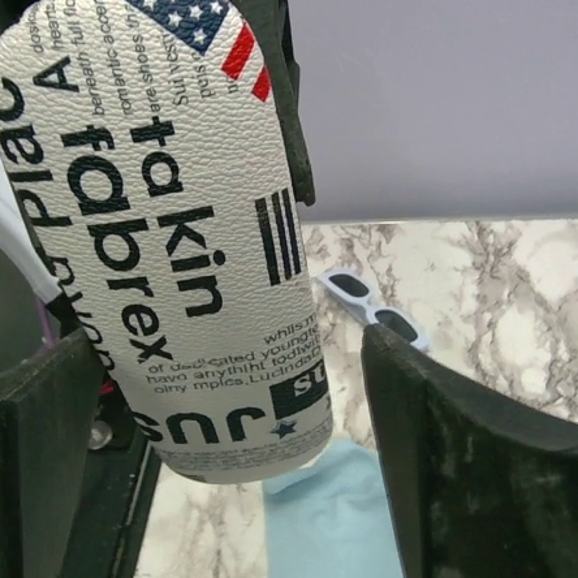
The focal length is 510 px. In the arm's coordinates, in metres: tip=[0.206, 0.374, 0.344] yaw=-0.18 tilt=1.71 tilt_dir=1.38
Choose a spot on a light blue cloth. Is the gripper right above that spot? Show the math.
Light blue cloth: at (327, 513)
Where the gripper would land: (237, 336)
Gap right in the picture ≈ 0.029 m
Gap up in the picture ≈ 0.082 m (measured parallel to the ground, though from here the point appears below the landing spot)
Picture right, in the arm's axes = (cos(yaw), sin(yaw)) = (cos(-0.18), sin(-0.18)) = (0.984, -0.179)
Picture up, in the arm's axes = (-sin(yaw), cos(yaw)) = (0.179, 0.984)
Move = gap right · picture right + gap up · picture up = 0.029 · (0.984, -0.179) + 0.082 · (0.179, 0.984) = (0.043, 0.075) m
Target = tip + move = (0.206, 0.374) + (0.043, 0.075) = (0.249, 0.449) m
Length of the move = √(0.043² + 0.075²) = 0.086 m
Lined up (within 0.02 m)? 0.086 ≥ 0.02, so no
